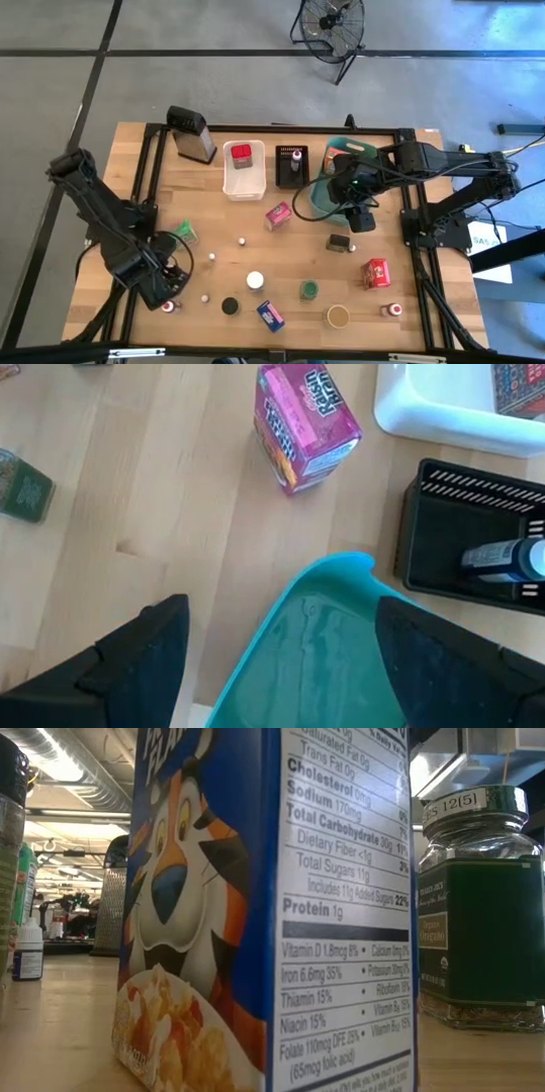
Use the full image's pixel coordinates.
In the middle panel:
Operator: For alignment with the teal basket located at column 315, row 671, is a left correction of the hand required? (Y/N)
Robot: N
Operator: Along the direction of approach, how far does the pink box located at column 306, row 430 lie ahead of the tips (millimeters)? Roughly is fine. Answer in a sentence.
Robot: The approach-axis offset between the TCP and the pink box located at column 306, row 430 is 168 millimetres.
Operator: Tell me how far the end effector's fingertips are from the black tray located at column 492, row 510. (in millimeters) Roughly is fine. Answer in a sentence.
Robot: Distance from the claw tips to the black tray located at column 492, row 510 is estimated at 367 millimetres.
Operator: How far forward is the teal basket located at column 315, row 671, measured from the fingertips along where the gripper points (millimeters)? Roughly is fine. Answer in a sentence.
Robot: Only counting the approach direction, the teal basket located at column 315, row 671 is forward of the fingertip plane by 200 millimetres.
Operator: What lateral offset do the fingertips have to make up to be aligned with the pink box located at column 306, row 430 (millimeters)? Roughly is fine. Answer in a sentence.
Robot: I need to move sideways to line up with the pink box located at column 306, row 430, and the move is 25 millimetres right.
